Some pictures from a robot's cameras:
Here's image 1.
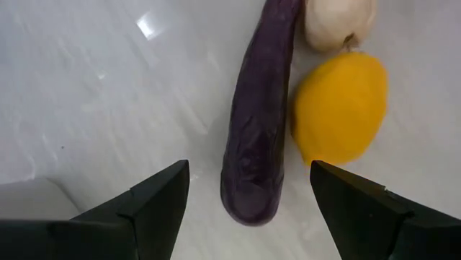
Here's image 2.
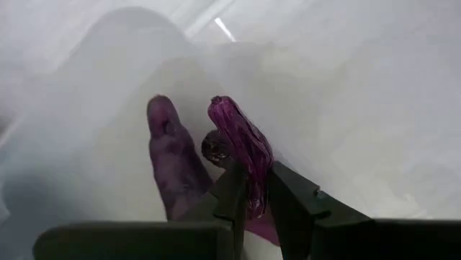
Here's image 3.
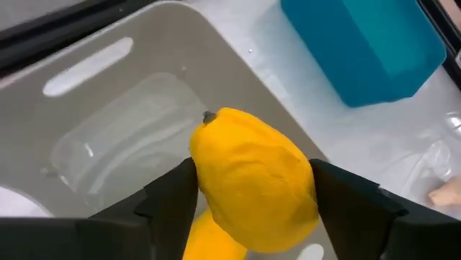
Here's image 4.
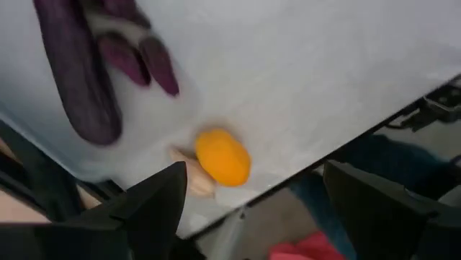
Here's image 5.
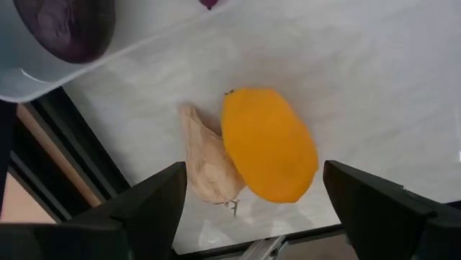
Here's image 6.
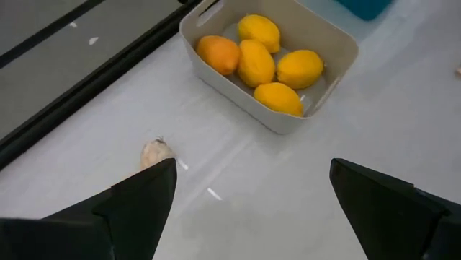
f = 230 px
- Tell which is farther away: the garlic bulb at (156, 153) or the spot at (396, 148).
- The spot at (396, 148)
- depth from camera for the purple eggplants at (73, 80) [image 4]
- 7.6 inches
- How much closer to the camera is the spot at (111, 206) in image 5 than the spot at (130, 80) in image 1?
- 4.5 inches
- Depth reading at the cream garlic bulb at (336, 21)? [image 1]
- 5.0 inches
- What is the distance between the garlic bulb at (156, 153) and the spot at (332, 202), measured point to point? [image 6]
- 9.2 inches
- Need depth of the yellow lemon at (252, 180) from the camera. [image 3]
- 3.4 inches
